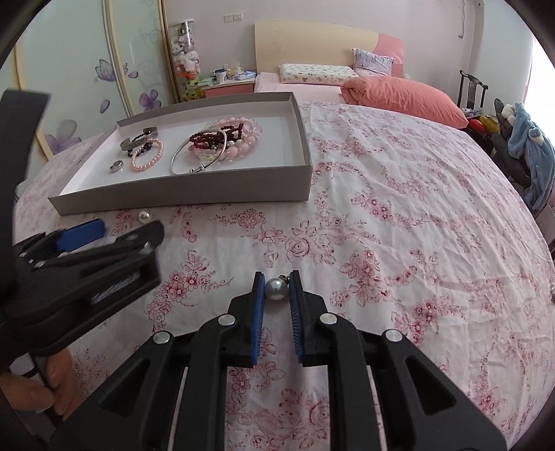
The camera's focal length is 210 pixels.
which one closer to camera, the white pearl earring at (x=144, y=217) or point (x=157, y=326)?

Point (x=157, y=326).

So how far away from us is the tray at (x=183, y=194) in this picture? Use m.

0.160 m.

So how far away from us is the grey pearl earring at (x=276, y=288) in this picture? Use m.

0.117 m.

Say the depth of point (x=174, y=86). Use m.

1.679 m.

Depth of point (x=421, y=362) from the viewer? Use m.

0.047 m.

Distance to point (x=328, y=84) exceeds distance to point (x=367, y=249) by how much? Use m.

1.232 m.

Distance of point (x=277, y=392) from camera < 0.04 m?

No.

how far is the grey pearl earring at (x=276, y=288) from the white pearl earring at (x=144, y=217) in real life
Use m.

0.130 m.

